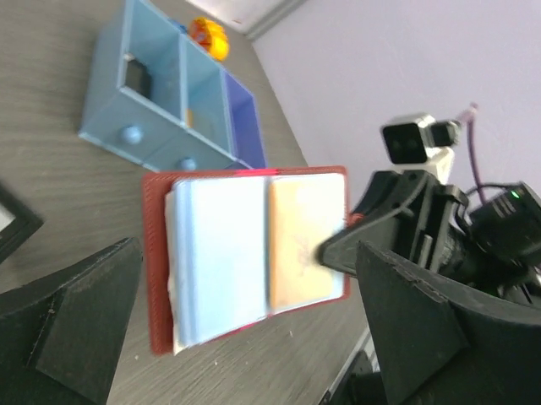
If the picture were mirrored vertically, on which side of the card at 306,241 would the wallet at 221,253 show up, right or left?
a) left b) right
a)
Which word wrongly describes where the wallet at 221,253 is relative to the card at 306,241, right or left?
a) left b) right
b)
